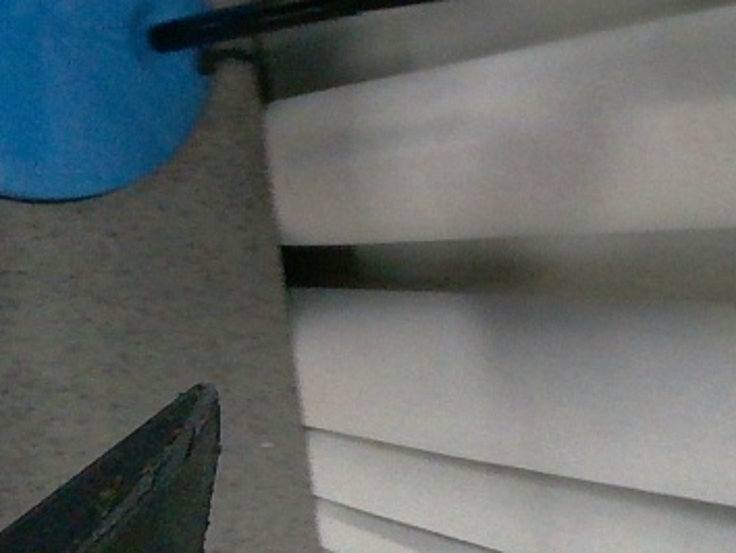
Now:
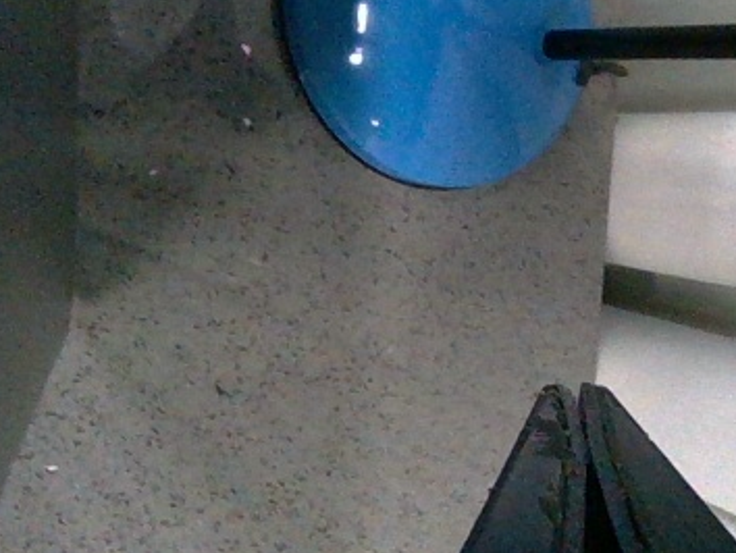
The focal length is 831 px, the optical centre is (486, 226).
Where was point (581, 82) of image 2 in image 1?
[205, 71]
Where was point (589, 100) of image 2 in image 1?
[223, 89]
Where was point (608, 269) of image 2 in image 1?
[286, 250]
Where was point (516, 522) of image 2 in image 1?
on the gripper
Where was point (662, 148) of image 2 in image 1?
[305, 124]
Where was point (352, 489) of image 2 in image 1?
hidden
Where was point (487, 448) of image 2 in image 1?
hidden
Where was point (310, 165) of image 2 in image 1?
out of view
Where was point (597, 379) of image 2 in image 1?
[296, 358]
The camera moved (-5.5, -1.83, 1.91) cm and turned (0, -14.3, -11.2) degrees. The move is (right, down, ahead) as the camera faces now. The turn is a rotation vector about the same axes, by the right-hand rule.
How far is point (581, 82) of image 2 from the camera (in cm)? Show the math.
Match in image 1: (205, 71)
Lens distortion: small
Without the rotation = (205, 71) rotated by (0, 14.3, 11.2) degrees = (454, 48)
Disparity in x = 454 - 581 = -127 px
Pixels from centre = 454 - 486 = -32 px
Depth = (focal length * move right - pixels from centre * move ahead) / disparity = (831 * (-5.5) - (-32) * 1.91) / (-127) = (-4570.5 - (-61.12)) / (-127) = -4509.38 / (-127) = 35.5 cm
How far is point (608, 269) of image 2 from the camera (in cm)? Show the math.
Match in image 1: (286, 250)
Lens distortion: small
Without the rotation = (286, 250) rotated by (0, 14.3, 11.2) degrees = (495, 231)
Disparity in x = 495 - 608 = -113 px
Pixels from centre = 495 - 486 = 9 px
Depth = (focal length * move right - pixels from centre * move ahead) / disparity = (831 * (-5.5) - 9 * 1.91) / (-113) = (-4570.5 - 17.19) / (-113) = -4587.69 / (-113) = 40.6 cm
